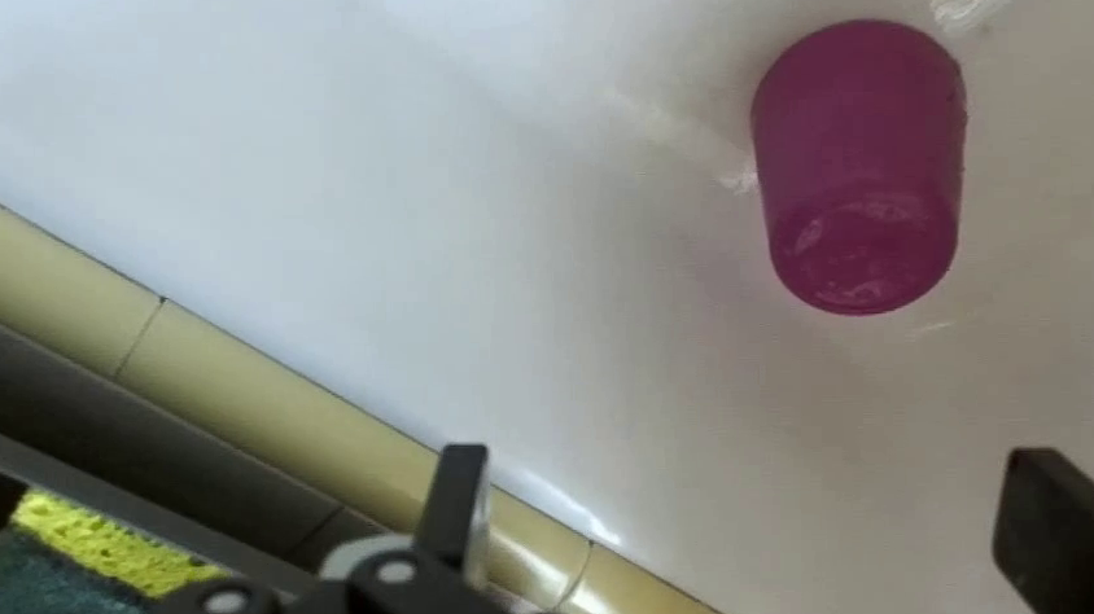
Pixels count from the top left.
the purple cup at (863, 169) max extent = 10.3 cm
measured depth of the purple cup at (863, 169) = 28.8 cm
object width the purple cup at (863, 169) = 6.4 cm
